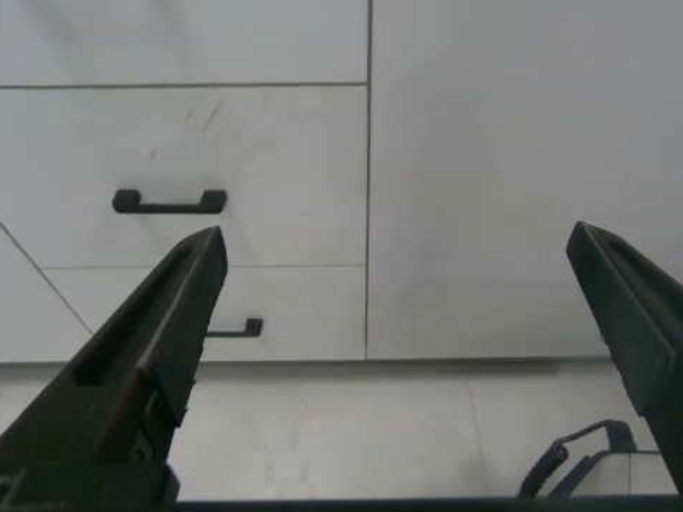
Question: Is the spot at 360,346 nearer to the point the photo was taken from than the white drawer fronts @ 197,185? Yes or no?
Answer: no

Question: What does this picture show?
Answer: Two dark gripper fingers reach in front of white cabinetry with black-handled drawers, above a pale floor with a dark, partly coiled cable-like object at the lower right.

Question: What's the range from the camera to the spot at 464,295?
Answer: ~55.6 centimeters

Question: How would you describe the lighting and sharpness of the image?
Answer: Dim, flat lighting and slightly soft

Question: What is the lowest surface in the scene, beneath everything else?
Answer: Floor

